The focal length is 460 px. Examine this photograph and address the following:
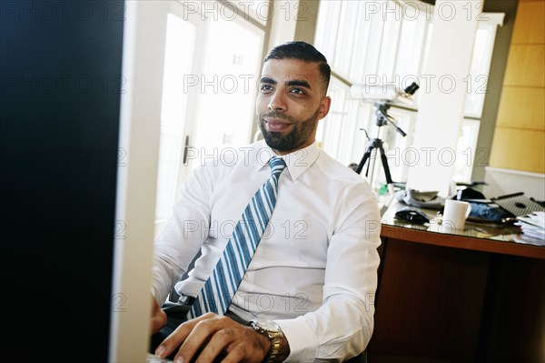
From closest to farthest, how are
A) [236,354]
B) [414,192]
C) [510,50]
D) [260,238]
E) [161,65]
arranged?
[161,65]
[236,354]
[260,238]
[414,192]
[510,50]

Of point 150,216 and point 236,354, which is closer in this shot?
point 150,216

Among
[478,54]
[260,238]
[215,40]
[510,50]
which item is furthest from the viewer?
[478,54]

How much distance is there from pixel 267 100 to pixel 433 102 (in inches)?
92.8

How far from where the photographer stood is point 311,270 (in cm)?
124

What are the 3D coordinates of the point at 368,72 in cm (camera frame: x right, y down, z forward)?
(145, -165, 692)

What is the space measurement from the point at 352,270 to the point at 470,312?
120 cm

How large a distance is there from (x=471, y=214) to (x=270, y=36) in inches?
83.3

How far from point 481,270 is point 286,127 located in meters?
1.19

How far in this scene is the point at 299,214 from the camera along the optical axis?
1244mm

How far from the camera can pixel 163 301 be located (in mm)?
1252

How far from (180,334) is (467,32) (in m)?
3.35

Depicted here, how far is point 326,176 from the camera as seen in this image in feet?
4.31

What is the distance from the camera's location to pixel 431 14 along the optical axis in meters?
7.46

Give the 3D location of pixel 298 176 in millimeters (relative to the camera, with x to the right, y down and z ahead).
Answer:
(74, -13, 1303)

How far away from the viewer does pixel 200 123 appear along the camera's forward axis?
11.2 feet

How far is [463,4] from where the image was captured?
11.3 ft

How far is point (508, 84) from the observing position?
624cm

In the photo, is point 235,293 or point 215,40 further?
point 215,40

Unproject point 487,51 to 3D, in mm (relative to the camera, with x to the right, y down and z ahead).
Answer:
(3375, -2041, 7188)

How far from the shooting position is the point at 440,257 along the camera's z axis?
78.3 inches

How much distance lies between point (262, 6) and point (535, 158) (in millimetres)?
4440
